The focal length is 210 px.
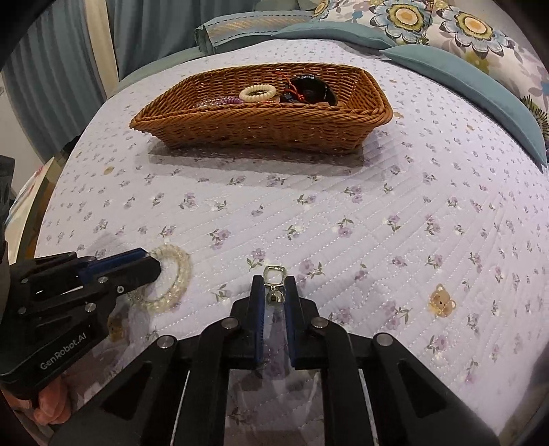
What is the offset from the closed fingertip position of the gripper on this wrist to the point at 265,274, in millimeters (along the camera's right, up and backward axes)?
(-6, 7, -2)

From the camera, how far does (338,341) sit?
68mm

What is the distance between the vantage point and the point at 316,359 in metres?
0.07

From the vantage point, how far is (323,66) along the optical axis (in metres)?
0.23

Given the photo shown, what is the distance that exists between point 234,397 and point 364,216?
0.15 metres

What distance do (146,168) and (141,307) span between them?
0.17 meters

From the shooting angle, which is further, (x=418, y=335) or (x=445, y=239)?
(x=445, y=239)

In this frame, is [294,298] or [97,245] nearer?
[294,298]

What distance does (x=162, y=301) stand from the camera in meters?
0.12

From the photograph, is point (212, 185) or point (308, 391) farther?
point (212, 185)

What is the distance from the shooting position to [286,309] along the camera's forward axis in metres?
0.09

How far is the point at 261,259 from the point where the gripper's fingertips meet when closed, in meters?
0.02

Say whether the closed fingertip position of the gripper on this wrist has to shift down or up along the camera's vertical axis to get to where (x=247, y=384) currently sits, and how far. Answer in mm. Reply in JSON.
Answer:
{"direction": "down", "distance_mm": 46}

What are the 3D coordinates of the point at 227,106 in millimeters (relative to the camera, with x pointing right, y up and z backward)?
(-40, 105, -157)

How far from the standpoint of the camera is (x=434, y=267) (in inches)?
4.54

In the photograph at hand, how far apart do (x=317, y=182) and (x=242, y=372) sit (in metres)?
0.15

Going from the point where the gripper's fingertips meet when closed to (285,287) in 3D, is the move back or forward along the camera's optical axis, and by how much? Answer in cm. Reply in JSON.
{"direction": "back", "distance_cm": 2.1}

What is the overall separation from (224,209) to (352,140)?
0.13 meters

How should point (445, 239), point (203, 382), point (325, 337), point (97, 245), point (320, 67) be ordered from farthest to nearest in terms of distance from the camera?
point (320, 67)
point (97, 245)
point (445, 239)
point (325, 337)
point (203, 382)

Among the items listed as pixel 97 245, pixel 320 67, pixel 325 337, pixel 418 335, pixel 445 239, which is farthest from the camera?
pixel 320 67

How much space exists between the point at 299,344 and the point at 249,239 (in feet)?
0.29

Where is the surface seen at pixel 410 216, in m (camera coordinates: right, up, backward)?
(0.110, 0.009, -0.143)

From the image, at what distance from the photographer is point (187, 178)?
0.20m

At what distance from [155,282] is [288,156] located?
0.17 m

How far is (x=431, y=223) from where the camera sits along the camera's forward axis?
5.38 inches

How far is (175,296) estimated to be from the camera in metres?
0.12

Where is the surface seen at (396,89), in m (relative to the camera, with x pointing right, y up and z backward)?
(0.276, 0.312, -0.337)
